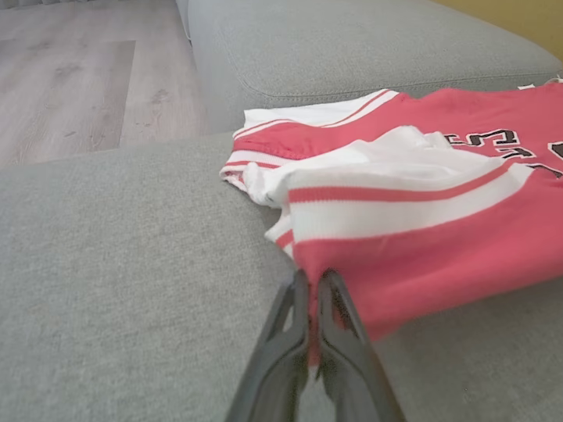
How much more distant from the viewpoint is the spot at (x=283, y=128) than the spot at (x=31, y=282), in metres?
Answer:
0.107 meters
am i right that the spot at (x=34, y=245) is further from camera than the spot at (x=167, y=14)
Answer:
No
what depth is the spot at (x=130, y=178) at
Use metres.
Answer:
0.266 meters
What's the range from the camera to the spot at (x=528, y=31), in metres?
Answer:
0.719 meters
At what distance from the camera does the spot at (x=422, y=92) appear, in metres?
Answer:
0.521 meters
